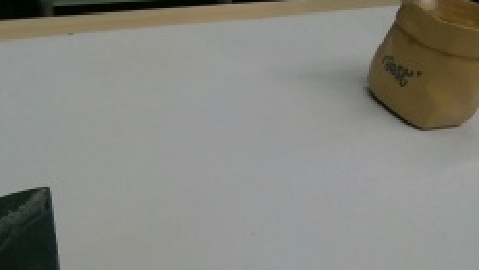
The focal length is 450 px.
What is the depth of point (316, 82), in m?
0.368
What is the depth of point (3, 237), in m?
0.070
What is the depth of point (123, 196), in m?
0.231
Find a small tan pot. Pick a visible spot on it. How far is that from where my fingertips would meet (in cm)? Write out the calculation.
Where the fingertips would meet: at (274, 204), depth ~ 11.4 cm
Small tan pot: at (442, 48), depth ~ 29.5 cm
Ahead = object depth - fingertip depth = 29.5 - 11.4 = 18.1 cm
Right of the fingertips ~ 12.6 cm
Down from the fingertips ~ -9.0 cm
Distance = sqrt(ahead**2 + right**2 + down**2) = sqrt(18.1**2 + 12.6**2 + (-9.0)**2) = 23.8 cm
